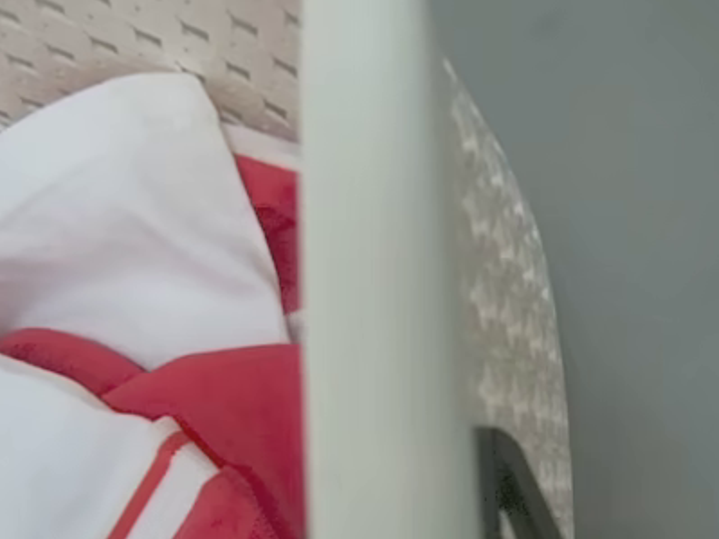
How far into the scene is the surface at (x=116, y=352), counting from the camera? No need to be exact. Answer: 20 centimeters
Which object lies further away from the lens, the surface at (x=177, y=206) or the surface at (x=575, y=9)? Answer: the surface at (x=575, y=9)
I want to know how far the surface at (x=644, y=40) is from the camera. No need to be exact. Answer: 23 centimeters
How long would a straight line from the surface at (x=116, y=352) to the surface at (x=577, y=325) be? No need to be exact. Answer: 11 centimeters
